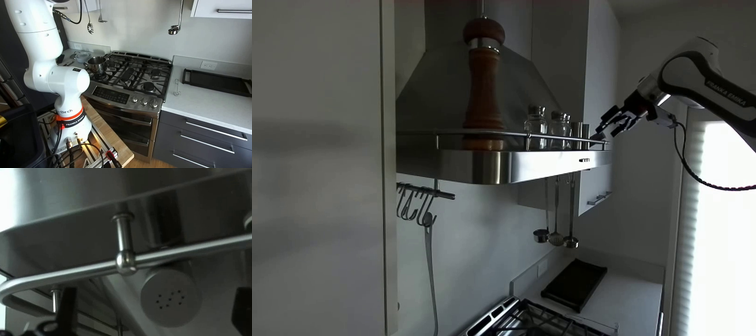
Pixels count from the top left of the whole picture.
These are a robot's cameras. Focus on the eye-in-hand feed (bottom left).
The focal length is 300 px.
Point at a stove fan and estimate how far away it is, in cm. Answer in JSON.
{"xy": [96, 179], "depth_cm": 17.8}
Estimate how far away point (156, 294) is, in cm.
17.7
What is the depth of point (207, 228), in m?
0.21
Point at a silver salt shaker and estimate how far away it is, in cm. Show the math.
Position in the image: (170, 298)
Edges: (141, 303), (199, 289)
Size in pixels = sqrt((199 - 141)^2 + (303 - 289)^2) = 60 px
Real size: about 3.5 cm
Depth = focal length * real size / size in pixels = 300 * 3.5 / 60 = 17.5 cm
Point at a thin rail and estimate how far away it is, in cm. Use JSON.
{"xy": [201, 247], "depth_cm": 16.3}
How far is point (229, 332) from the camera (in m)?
0.26
